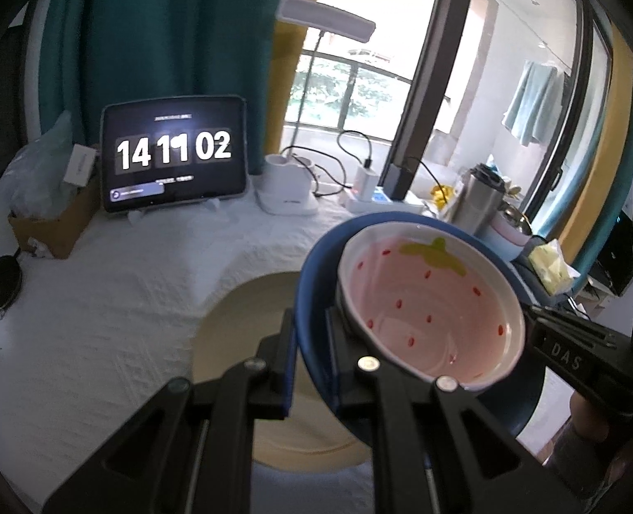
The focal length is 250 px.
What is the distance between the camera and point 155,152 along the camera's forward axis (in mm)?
305

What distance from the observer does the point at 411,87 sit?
0.52 m

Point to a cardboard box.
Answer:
[52, 225]

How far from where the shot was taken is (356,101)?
1787 mm

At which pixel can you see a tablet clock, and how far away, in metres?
(173, 153), 0.322 metres

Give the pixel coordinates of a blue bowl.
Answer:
[312, 284]

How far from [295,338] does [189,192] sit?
342 millimetres

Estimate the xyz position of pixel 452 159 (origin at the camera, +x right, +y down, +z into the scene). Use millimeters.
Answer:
(1352, -963, 2121)

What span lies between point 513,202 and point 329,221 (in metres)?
0.50

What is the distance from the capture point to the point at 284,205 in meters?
0.42

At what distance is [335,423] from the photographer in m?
0.18

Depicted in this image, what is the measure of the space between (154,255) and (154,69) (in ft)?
1.01

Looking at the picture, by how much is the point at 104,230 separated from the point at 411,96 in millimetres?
720

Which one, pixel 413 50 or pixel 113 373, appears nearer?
pixel 113 373

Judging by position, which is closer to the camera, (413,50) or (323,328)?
(323,328)

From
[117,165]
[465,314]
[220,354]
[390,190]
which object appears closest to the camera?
[465,314]

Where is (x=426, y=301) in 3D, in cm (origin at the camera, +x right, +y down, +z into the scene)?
(8.1, 3.3, 17.3)

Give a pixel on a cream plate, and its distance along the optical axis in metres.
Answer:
[238, 328], 0.230 metres

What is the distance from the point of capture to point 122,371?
16.5 cm

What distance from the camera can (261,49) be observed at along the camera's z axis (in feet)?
0.93

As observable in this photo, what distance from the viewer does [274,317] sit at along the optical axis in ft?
0.81

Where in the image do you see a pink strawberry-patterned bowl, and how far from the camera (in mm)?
(428, 308), 171 mm
